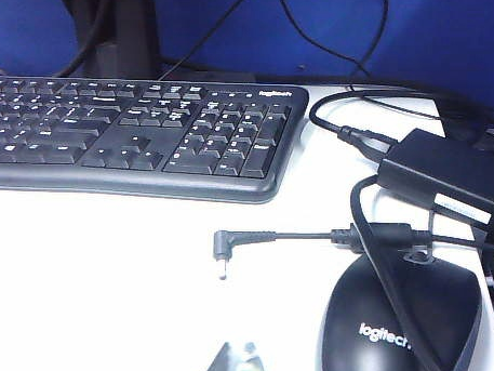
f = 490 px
1. Say whether the loose barrel plug located at 223,250 is less than 40 centimeters from the pincer tips.
yep
2. In this picture, the black mouse located at 396,342 is left of the gripper or right? Tell me briefly.
Going by the photo, right.
3. How far forward along the tool axis does the black mouse located at 396,342 sit relative to the gripper's fingertips? Tell me briefly.
Estimated 6.5 centimeters.
4. How far ahead, along the approach direction, is the black power adapter located at 493,190 from the gripper fingers? Answer in a sentence.
That'd be 19.0 centimeters.
